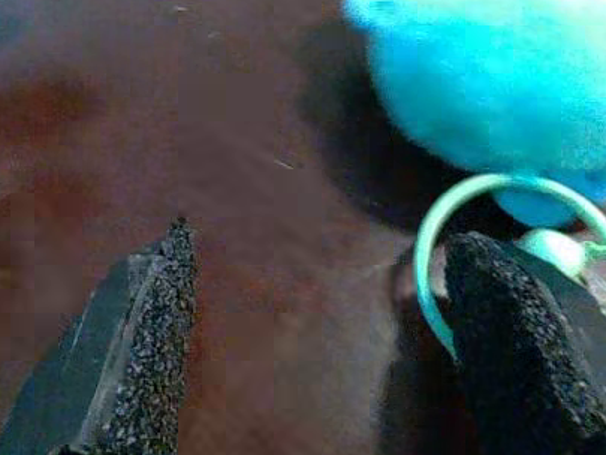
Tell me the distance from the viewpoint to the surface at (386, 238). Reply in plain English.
Close to 13.0 cm.
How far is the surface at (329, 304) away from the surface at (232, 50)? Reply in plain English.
Roughly 7.7 cm in a straight line.
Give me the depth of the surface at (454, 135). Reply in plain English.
12.5 cm, roughly.
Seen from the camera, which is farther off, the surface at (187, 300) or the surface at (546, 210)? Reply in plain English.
The surface at (546, 210) is farther.
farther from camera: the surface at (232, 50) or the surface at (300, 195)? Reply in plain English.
I think the surface at (232, 50).
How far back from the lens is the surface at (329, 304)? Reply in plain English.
I'd estimate 12.1 cm.
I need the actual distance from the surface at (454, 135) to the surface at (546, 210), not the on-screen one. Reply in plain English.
Looks like 2.4 cm.
